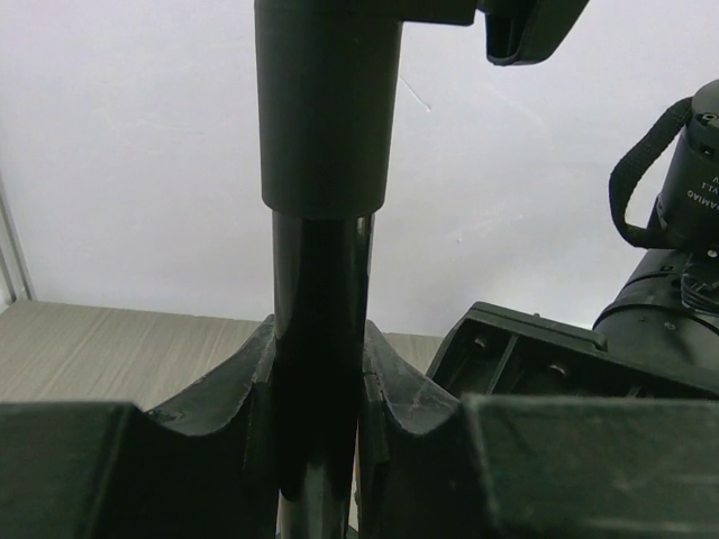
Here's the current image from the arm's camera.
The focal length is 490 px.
**Question:** Please tell me whether the music rack near (x=320, y=282) or the point at (x=636, y=428) is farther from the camera.
**Answer:** The music rack near (x=320, y=282).

**Question:** What depth does the camera see the point at (x=352, y=92) at? I need it in millimeters. A rough figure will do. Spell it out.
**Answer:** Seventy-six millimetres.

**Question:** what's the real distance the point at (x=636, y=428) to the music rack near (x=320, y=282)
I need it in millimeters. A rough figure will do. Spell it out.
**Answer:** Sixty-one millimetres.

**Question:** How far off is the point at (x=504, y=115) from the point at (x=352, y=92)? I need it in millimeters. A rough figure will do. Spell it out.
**Answer:** Five hundred sixty-six millimetres.

**Question:** nearer the camera? the point at (x=407, y=290) or the point at (x=640, y=91)
**Answer:** The point at (x=640, y=91).

**Question:** Give an estimate of the distance between the point at (x=640, y=91) and the point at (x=482, y=43). I need it in millimeters. A rough figure will do. Spell it out.
**Answer:** One hundred ninety-four millimetres.

**Question:** Distance from camera to the point at (x=339, y=163): does it exceed 200 millimetres? Reply YES or NO.
**Answer:** NO.

**Question:** how far between the point at (x=407, y=290) and the point at (x=339, y=163)
I need it in millimeters. A rough figure will do. Spell it out.
**Answer:** Six hundred twenty-nine millimetres.

